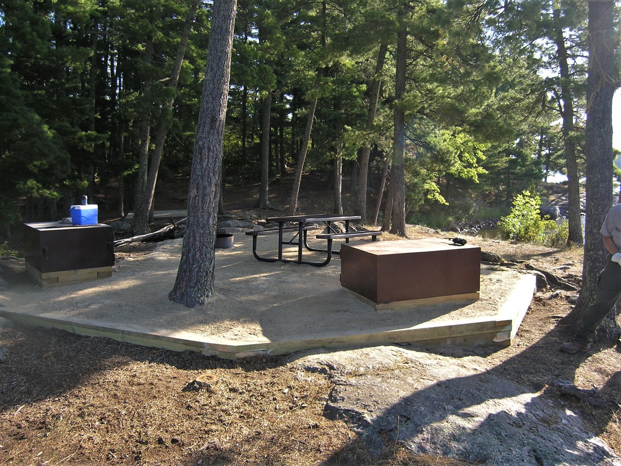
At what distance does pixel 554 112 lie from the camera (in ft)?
44.5

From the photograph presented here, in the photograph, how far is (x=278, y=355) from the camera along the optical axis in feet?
14.2

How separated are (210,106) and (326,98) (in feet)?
51.1

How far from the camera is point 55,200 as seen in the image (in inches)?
626

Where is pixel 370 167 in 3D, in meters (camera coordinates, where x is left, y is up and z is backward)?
(-3.56, 3.83, -27.03)

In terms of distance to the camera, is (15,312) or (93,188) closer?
(15,312)

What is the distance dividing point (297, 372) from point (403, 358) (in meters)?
1.00

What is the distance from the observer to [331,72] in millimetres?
21203

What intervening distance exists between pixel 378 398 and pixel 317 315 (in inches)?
70.3

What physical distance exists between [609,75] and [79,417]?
6179mm

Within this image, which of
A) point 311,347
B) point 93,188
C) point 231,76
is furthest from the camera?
point 93,188

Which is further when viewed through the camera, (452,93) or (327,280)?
(452,93)

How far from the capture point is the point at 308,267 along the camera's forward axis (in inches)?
301

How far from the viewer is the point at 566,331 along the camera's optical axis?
5383 millimetres

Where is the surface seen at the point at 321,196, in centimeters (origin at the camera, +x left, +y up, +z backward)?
(-64, 206, -2603)

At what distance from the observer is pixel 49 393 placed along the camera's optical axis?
357 centimetres

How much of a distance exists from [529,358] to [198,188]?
398cm

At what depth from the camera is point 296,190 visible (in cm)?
1608

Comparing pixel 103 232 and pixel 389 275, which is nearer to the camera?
pixel 389 275

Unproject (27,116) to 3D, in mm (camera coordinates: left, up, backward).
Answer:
(7631, 3135, -12398)

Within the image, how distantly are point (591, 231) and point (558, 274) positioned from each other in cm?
348

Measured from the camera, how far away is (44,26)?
502 inches

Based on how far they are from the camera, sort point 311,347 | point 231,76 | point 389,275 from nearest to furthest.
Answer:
point 311,347, point 389,275, point 231,76
